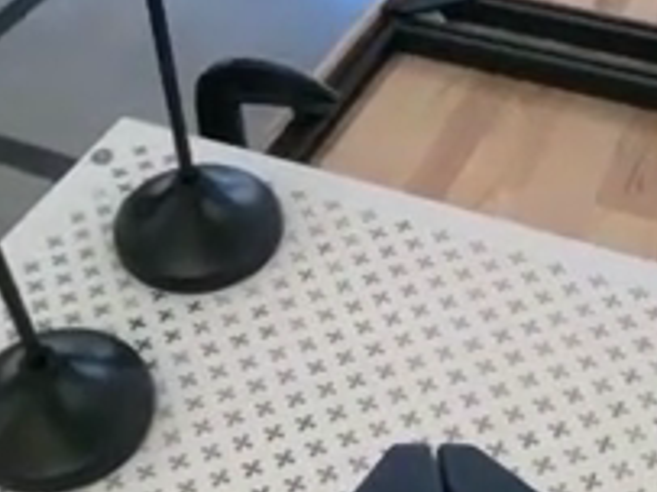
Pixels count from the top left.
1. What's the range from the camera to pixel 542,483?
34.9 centimetres
2. How far from pixel 364,101 is pixel 542,483?
45.3 centimetres
3. please estimate depth for pixel 364,390
38.2 centimetres
4. What's the 3D distance pixel 244,483 to pixel 234,451?
1.5 centimetres
5. Depth to pixel 244,483, please.
35.4 centimetres
6. Depth of pixel 619,464 from the viewer?
35.3 centimetres
7. Give the depth of pixel 364,101 relative to the camera.
76.1 centimetres
8. How much distance separates the camera from pixel 234,451?
36.5 centimetres
